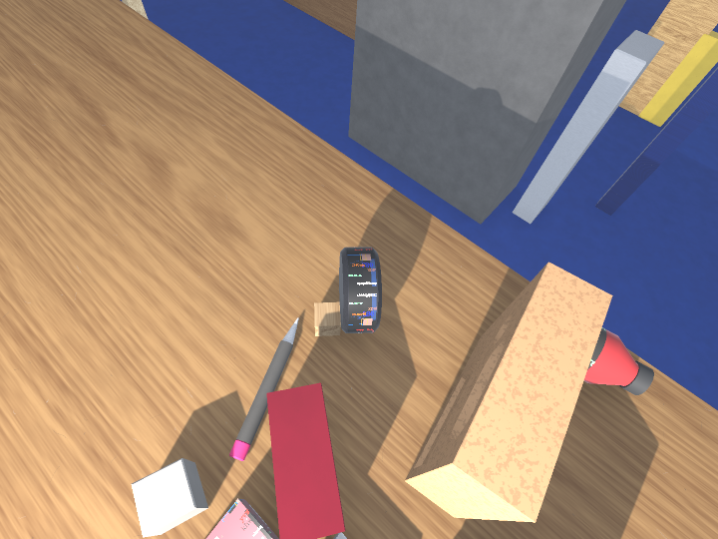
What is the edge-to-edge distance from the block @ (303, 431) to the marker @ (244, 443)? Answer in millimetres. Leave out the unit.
9
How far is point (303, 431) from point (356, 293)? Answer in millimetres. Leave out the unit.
120
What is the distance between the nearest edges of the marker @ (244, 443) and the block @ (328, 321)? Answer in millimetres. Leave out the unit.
17
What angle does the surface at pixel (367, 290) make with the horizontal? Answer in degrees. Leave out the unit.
30
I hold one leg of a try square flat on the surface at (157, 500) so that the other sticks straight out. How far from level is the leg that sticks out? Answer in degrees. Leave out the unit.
90
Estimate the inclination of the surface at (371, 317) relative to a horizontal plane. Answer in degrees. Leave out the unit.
67
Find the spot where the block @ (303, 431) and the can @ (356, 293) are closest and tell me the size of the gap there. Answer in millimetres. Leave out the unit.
62
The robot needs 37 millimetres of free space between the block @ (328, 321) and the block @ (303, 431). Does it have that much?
Yes.
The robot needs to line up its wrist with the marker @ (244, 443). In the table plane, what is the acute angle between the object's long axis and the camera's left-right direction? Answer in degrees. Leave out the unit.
72
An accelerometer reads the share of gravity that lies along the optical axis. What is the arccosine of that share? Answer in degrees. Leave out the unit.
32
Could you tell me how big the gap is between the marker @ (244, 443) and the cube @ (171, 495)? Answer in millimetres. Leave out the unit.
28
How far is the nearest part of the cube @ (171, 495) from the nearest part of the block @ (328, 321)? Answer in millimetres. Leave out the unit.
152
